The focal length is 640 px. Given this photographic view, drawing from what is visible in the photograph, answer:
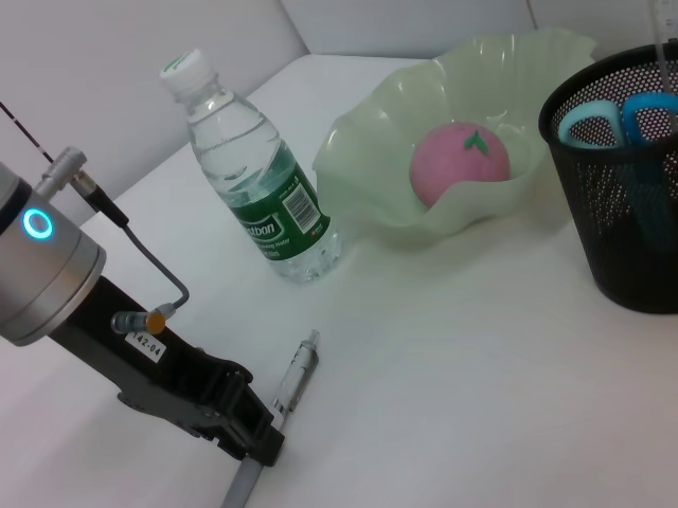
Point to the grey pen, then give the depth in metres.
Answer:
[296, 374], 0.402 metres

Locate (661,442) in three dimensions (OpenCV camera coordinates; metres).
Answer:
(0.133, 0.079, 0.273)

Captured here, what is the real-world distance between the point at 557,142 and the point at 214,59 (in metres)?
0.659

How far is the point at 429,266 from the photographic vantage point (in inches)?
16.89

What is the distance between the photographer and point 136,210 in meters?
0.753

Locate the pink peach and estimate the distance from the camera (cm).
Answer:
[461,163], 41.1 cm

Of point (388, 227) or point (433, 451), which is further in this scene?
point (388, 227)

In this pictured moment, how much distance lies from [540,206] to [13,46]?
2.077ft

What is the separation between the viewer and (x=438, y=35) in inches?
25.79

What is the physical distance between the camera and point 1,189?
26.3cm

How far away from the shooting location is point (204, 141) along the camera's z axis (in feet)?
1.378

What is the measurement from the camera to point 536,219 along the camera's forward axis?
0.413 meters

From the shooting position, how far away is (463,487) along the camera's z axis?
300 mm

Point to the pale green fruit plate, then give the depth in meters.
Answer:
[366, 160], 0.512 meters

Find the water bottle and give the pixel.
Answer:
[254,185]

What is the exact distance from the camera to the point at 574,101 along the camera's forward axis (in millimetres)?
317

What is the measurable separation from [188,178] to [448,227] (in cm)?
42.3

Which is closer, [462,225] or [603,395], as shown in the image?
[603,395]

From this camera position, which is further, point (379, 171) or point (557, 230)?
point (379, 171)

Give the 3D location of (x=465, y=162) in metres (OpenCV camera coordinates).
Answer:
(0.076, -0.060, 0.411)

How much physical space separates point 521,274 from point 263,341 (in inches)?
7.25
